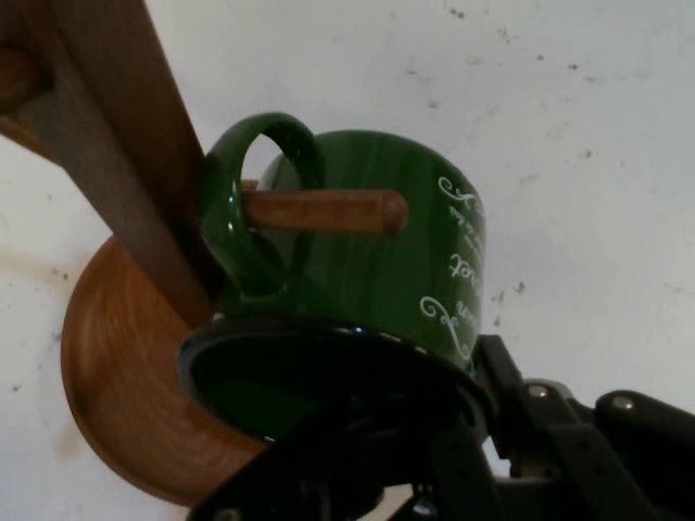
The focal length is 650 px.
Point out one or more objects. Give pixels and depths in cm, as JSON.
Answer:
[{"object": "peg", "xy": [320, 211], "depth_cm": 14.0}]

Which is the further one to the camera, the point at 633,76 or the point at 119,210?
the point at 633,76

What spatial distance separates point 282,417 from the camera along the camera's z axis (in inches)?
7.57

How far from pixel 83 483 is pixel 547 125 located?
281 millimetres

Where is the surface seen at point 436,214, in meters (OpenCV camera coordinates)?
(0.021, -0.011, 0.160)

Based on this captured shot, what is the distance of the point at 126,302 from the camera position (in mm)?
298

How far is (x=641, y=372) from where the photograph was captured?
0.292m

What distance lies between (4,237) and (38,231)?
0.055ft

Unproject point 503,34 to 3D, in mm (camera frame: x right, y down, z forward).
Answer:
(87, -127, 372)

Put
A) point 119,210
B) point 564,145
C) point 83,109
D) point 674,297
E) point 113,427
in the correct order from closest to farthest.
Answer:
point 83,109
point 119,210
point 113,427
point 674,297
point 564,145

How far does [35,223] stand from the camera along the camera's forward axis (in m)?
0.334

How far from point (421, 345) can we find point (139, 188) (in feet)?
0.230

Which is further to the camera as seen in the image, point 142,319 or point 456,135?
point 456,135

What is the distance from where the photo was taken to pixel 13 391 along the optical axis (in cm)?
29.9

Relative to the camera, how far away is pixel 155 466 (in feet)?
0.891

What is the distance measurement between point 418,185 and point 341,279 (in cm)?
4.0

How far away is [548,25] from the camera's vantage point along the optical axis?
37.4cm

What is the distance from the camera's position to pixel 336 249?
14.3 cm
